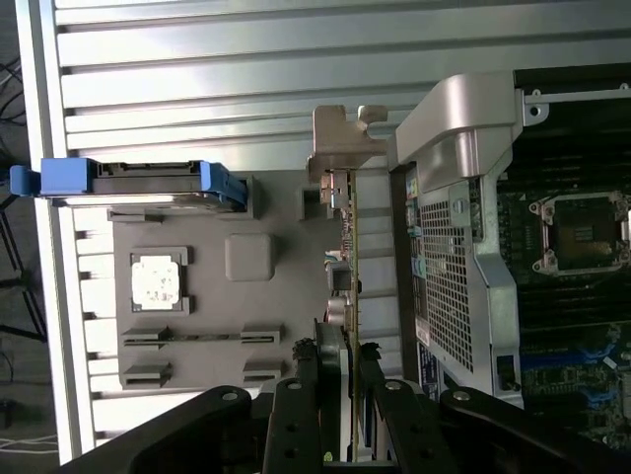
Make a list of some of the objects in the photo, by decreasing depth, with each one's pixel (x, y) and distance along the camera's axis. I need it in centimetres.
1. computer motherboard: [564, 197], 36.3 cm
2. silver computer case: [459, 139], 22.3 cm

